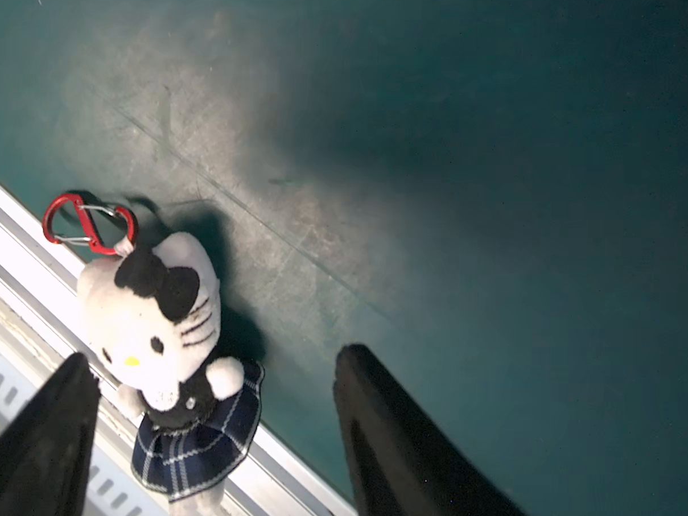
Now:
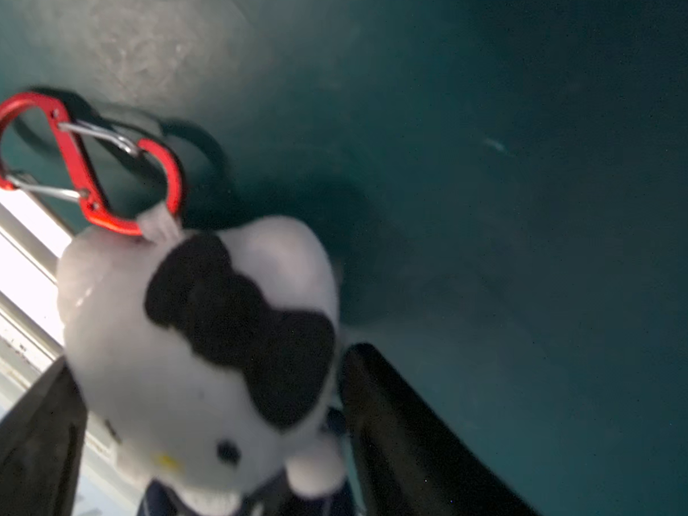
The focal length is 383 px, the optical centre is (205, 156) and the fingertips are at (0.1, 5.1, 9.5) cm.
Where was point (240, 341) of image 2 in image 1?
[151, 283]
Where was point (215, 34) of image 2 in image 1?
[145, 152]
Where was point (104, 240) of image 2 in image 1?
[100, 261]
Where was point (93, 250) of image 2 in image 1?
[94, 266]
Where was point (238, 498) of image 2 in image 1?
[177, 390]
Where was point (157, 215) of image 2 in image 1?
[123, 242]
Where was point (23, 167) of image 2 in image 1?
[63, 231]
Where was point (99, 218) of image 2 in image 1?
[97, 250]
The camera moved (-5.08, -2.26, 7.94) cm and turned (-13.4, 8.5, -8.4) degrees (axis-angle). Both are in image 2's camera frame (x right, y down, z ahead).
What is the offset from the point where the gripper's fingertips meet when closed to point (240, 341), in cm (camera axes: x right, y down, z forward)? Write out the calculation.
Same point in image 1: (151, 283)
Lens distortion: small
Without the rotation = (151, 283) rotated by (13.4, -8.5, 8.4) degrees = (84, 179)
Disparity in y = 179 − 341 = -162 px
Pixels from centre = 179 − 156 = 23 px
Depth = (focal length × move down − pixels from centre × move ahead) / disparity = (383 × (-2.26) − 23 × 7.94) / (-162) = (-865.58 − 182.62) / (-162) = -1048.2 / (-162) = 6.5 cm
Right of the camera ≈ 0.6 cm
Down from the camera ≈ 2.9 cm
Offset = (right, down, depth) − fingertips = (0.6, 2.9, 6.5) − (0.1, 5.1, 9.5) = (0.5, -2.2, -3.0) cm
Is that point where the fingertips would close? no
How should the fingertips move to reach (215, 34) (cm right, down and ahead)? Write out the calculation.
Same point in image 1: (145, 152)
Lens distortion: small
Without the rotation = (145, 152) rotated by (13.4, -8.5, 8.4) degrees = (90, 45)
Disparity in x = 90 − 215 = -125 px
Pixels from centre = 90 − 205 = -115 px
Depth = (focal length × move right − pixels from centre × move ahead) / disparity = (383 × (-5.08) − (-115) × 7.94) / (-125) = (-1945.64 − (-913.1)) / (-125) = -1032.54 / (-125) = 8.3 cm
Right of the camera ≈ 0.2 cm
Down from the camera ≈ -2.5 cm
Offset = (right, down, depth) − fingertips = (0.2, -2.5, 8.3) − (0.1, 5.1, 9.5) = (0.1, -7.6, -1.2) cm
Is that point where the fingertips would close? no
